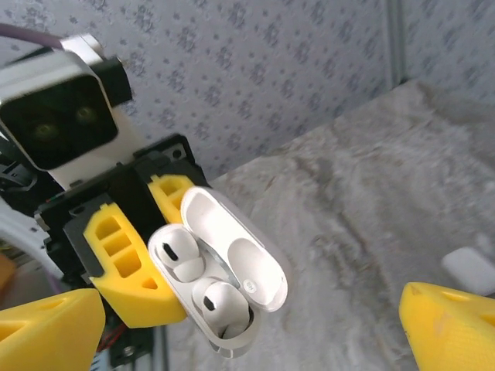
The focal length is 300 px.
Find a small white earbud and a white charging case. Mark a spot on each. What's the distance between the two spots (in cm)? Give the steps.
Small white earbud: pixel (224, 307), depth ≈ 10.4 cm
White charging case: pixel (237, 254), depth ≈ 11.5 cm
Gap in the image plane ≈ 1.6 cm
Depth gap = 11.5 - 10.4 = 1.1 cm
Straight-line distance = √(gap in the image plane² + depth gap²) = √(1.6² + 1.1²) = 1.9 cm
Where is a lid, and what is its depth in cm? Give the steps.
Pixel: (210, 216)
Edge pixels: (190, 188), (285, 301)
Size in the image = √((285 - 190)² + (301 - 188)²) = 148 px
True size ≈ 5.8 cm
Depth = focal length × true size / size in the image = 300 × 5.8 / 148 = 11.8 cm
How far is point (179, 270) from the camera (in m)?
0.12
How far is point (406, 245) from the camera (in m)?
0.42
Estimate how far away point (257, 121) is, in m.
0.76
